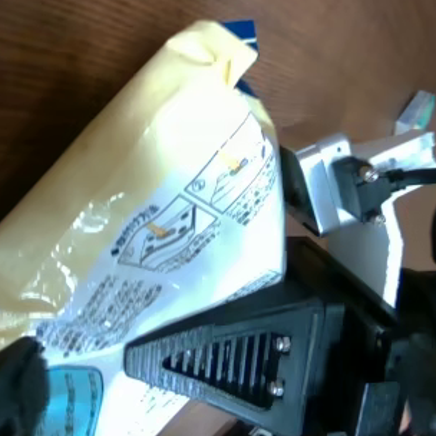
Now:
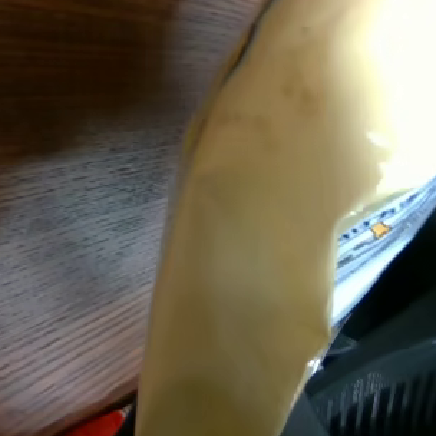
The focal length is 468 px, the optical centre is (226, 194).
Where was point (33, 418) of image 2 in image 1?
on the gripper
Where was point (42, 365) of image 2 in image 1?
out of view
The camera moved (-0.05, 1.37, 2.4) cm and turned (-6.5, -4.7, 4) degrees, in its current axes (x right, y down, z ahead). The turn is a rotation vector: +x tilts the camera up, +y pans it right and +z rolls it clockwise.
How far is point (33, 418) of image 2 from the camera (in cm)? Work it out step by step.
Same point in image 1: it moves with the camera, so can't triangulate
Estimated depth ≈ 6.2 cm
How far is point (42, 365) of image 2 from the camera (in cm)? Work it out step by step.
Same point in image 1: out of view, so can't triangulate
Estimated depth ≈ 18.4 cm
